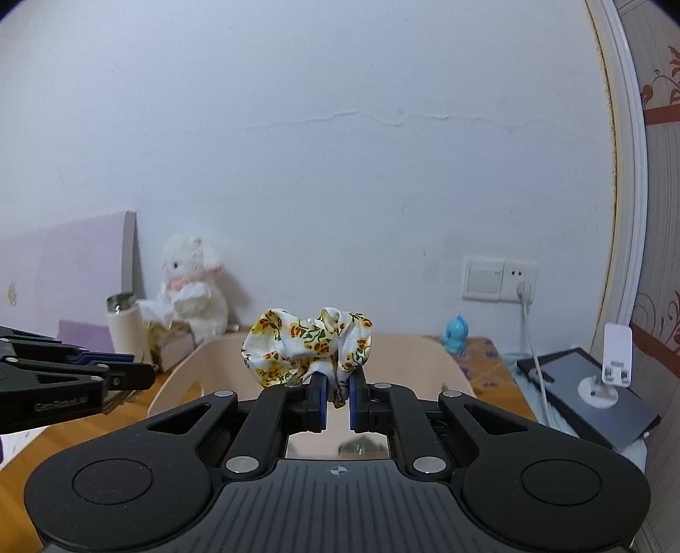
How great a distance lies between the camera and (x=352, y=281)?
65.1 cm

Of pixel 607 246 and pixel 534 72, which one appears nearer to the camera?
pixel 534 72

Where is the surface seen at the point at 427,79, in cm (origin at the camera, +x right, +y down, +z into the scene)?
(17.9, -42.8, 49.8)

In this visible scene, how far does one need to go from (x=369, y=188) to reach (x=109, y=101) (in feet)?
2.50

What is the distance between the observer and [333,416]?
0.41 m

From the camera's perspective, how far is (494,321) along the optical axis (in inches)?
24.93

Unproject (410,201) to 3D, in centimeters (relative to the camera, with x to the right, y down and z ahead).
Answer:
(14.4, -18.6, 58.5)

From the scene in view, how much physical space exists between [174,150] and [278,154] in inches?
10.29

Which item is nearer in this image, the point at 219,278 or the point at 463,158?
the point at 463,158

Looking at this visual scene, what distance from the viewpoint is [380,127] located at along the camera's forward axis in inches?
21.50

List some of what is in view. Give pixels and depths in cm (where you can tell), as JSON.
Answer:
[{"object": "blue toy", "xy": [457, 334], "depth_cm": 56.6}, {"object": "floral scrunchie", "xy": [307, 347], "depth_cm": 12.1}, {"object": "phone stand", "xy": [595, 391], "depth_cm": 44.0}, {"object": "cable", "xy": [525, 293]}, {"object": "bin", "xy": [442, 362], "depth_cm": 33.9}]

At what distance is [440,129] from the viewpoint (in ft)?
1.74

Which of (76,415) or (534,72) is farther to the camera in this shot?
(534,72)

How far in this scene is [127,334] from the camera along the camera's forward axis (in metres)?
0.43

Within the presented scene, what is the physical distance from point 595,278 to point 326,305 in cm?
64.1

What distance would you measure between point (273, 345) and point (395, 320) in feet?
1.84

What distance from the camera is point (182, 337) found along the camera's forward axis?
0.55 m

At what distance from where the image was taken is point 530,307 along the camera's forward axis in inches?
23.99
